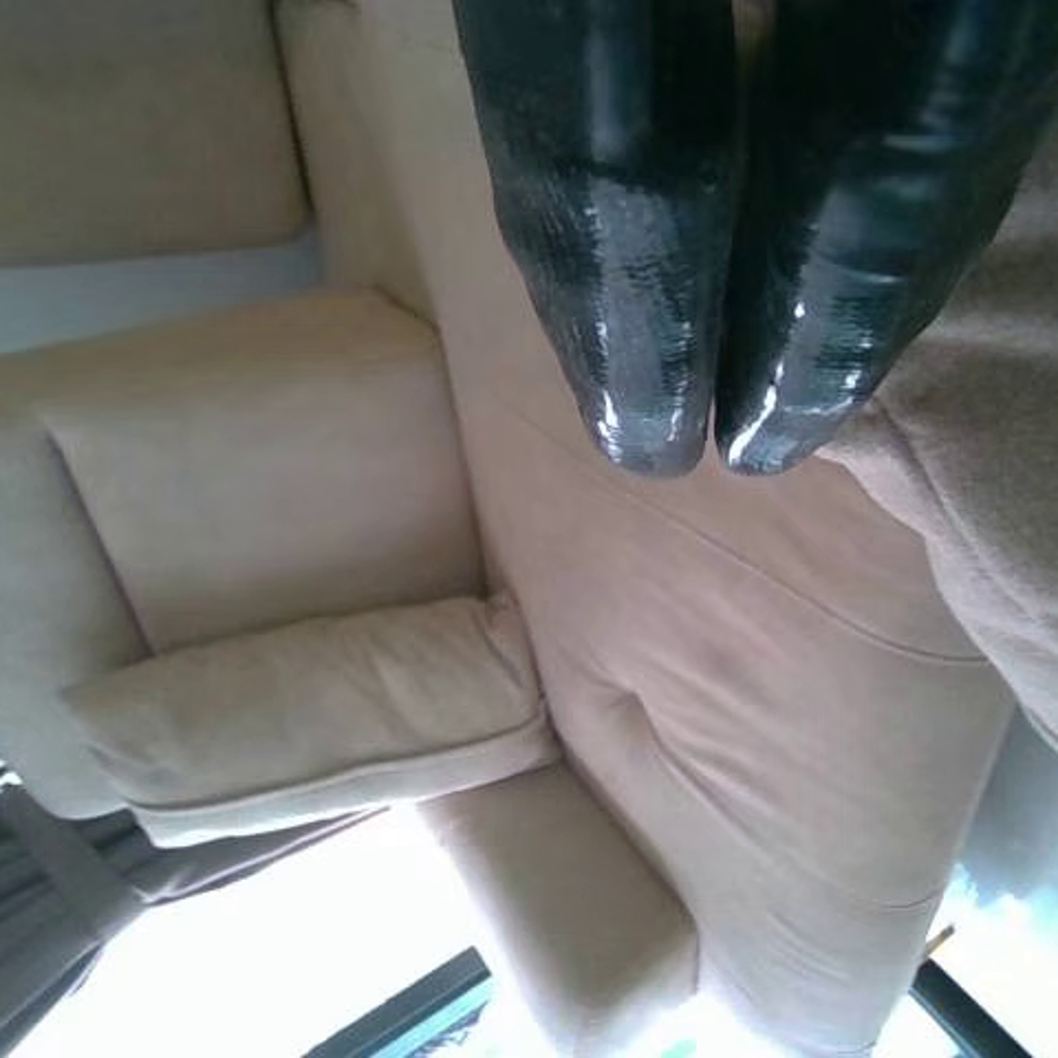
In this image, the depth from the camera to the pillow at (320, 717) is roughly 933 millimeters.
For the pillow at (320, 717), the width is 223 millimeters.
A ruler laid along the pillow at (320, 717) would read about 461 millimeters.
